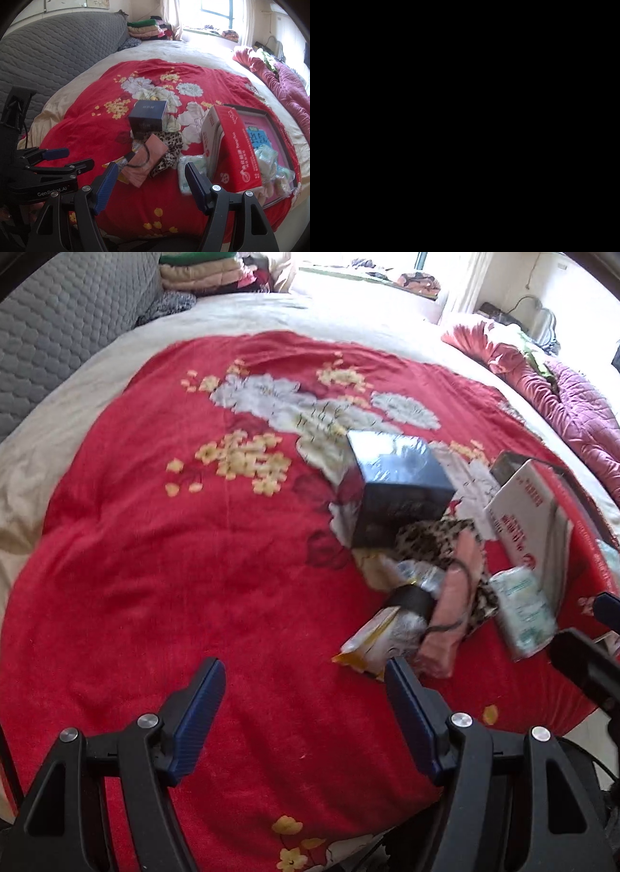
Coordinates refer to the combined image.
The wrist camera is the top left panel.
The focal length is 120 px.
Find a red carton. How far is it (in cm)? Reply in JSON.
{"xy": [232, 147], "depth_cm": 15.6}
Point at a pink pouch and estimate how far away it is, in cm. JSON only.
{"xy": [149, 160], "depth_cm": 20.3}
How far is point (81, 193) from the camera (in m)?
0.065
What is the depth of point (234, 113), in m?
0.206
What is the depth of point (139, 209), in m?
0.184
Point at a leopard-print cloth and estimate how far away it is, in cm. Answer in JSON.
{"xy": [170, 153], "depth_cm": 22.7}
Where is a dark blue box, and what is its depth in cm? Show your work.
Pixel: (148, 117)
Endpoints: (128, 118), (162, 120)
Span in pixels = √((162 − 128)² + (120 − 118)²) = 34 px
Physical span ≈ 7.3 cm
Depth = focal length × physical span / span in pixels = 120 × 7.3 / 34 = 25.8 cm
